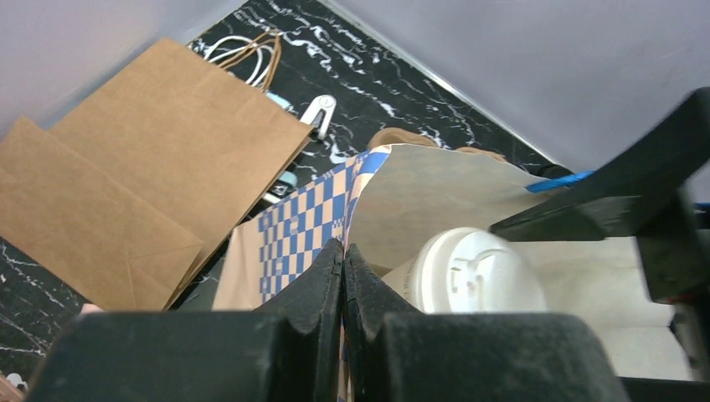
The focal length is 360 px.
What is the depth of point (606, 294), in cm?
23.6
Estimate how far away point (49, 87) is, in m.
0.41
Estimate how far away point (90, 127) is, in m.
0.43
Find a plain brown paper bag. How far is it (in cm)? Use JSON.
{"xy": [87, 229], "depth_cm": 37.5}
